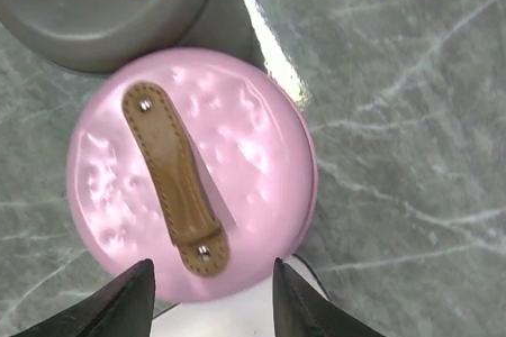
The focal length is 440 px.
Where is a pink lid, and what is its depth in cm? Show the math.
Position in the image: (190, 169)
Edges: (81, 115), (304, 234)
Span in pixels = √((304 − 81)² + (234 − 115)²) = 253 px
Physical span ≈ 10.6 cm
Distance = focal length × physical span ÷ span in pixels = 440 × 10.6 ÷ 253 = 18.4 cm
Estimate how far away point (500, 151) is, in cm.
30.8
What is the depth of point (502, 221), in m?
0.312
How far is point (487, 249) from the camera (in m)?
0.316
